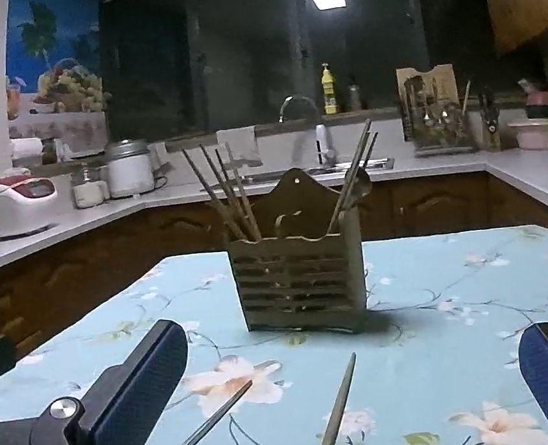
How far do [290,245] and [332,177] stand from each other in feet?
3.581

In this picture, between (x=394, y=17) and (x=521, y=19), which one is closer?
(x=521, y=19)

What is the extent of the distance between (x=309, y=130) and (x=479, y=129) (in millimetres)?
857

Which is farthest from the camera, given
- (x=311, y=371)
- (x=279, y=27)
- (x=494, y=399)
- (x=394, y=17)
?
(x=279, y=27)

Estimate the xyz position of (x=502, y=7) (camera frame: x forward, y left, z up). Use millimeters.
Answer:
(1423, -1015, 1007)

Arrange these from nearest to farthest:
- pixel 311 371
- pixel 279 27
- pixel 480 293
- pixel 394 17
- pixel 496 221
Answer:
1. pixel 311 371
2. pixel 480 293
3. pixel 496 221
4. pixel 394 17
5. pixel 279 27

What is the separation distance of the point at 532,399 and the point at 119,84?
9.114ft

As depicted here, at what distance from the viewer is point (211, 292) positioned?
2.106 feet

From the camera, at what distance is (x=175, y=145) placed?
2267 millimetres

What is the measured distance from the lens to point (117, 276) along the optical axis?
1540 mm

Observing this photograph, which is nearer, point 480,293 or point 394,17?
point 480,293

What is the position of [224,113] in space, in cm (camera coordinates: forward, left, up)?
(229.8, 30.5, 64.0)

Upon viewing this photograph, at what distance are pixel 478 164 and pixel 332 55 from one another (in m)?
1.113

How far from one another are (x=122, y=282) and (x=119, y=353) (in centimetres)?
117.9

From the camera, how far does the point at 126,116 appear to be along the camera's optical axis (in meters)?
2.488

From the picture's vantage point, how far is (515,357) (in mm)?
303

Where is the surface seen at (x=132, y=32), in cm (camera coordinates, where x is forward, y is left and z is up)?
(237.8, 101.2, 125.1)

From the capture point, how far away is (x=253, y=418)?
0.317 m

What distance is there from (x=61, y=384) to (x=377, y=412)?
356 mm

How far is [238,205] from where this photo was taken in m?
0.491

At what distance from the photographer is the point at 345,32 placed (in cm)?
198.4

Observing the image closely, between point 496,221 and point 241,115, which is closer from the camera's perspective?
point 496,221

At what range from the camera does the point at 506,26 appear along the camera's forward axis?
4.679 ft
